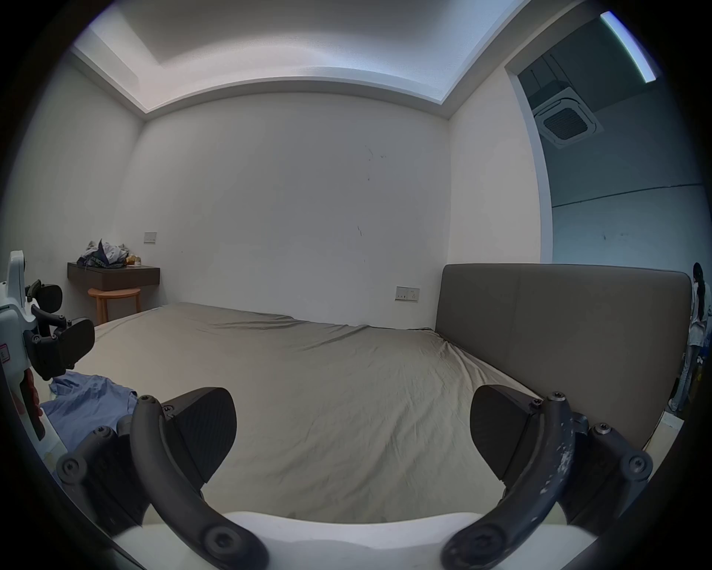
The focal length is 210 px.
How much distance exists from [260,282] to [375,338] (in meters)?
0.851

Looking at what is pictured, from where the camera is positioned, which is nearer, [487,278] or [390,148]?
[487,278]

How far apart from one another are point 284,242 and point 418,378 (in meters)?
1.146

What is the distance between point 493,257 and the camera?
0.995 meters

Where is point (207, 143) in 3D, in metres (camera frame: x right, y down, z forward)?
(-1.238, -1.183, 1.185)

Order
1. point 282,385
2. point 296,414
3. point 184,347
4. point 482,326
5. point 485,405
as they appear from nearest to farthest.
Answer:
point 485,405 < point 296,414 < point 282,385 < point 184,347 < point 482,326

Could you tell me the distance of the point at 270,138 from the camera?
1261 millimetres

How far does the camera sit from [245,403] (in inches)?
18.18

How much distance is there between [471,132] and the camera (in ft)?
3.653

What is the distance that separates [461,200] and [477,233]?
0.339m

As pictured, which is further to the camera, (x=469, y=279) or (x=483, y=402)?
(x=469, y=279)

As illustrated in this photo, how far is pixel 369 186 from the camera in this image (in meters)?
1.387

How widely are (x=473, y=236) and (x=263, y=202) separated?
1.423 meters

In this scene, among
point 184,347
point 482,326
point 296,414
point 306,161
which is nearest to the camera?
point 296,414

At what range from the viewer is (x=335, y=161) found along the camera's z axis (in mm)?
1342

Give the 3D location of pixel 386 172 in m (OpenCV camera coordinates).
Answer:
(0.219, -0.834, 1.392)

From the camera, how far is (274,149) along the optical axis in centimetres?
127.7

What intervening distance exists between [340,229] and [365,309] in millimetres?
576

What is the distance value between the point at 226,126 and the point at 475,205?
6.618 ft

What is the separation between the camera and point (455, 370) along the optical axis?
82.2 cm

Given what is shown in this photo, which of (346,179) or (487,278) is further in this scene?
(346,179)

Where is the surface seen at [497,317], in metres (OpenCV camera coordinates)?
(0.669, 0.150, 0.844)

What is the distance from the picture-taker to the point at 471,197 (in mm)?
1197
